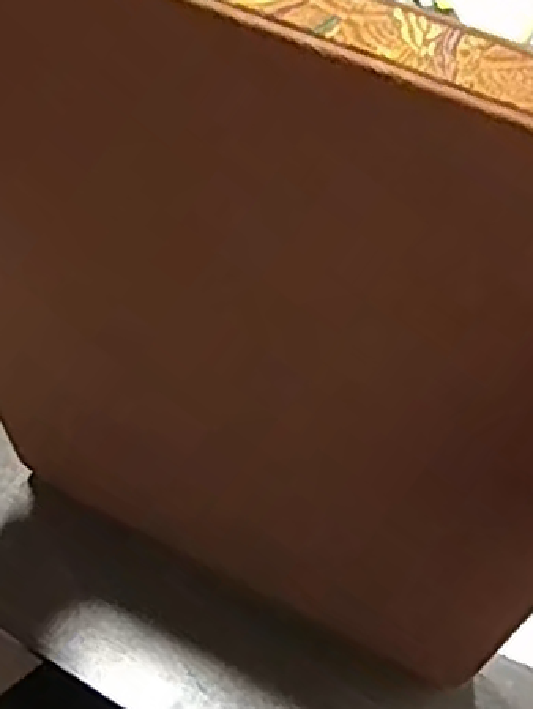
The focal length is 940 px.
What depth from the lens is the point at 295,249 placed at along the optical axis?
0.433 m

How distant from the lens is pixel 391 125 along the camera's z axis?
0.413 m

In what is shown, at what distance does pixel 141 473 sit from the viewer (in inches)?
17.82

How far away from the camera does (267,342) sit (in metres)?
0.444

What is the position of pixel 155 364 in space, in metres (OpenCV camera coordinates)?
(-0.052, 0.005, 0.444)

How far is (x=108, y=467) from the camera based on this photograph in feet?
1.484

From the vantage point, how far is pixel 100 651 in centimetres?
44.0

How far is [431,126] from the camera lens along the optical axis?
1.339ft

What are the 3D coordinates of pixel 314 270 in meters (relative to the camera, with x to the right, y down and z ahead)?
(0.022, -0.038, 0.435)

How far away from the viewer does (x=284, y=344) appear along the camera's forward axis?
1.455ft

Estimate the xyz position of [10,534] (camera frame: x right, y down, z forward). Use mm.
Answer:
(-127, 89, 462)

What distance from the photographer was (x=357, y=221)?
1.400 feet
